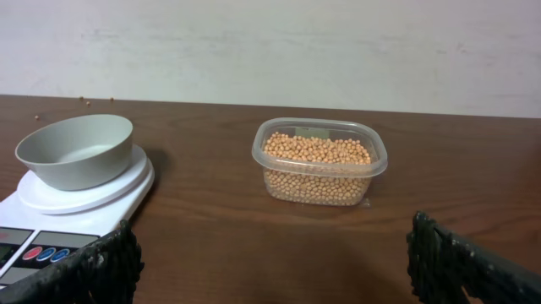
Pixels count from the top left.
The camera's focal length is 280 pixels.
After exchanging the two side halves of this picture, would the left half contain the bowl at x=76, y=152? No
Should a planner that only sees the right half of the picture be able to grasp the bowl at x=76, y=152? No
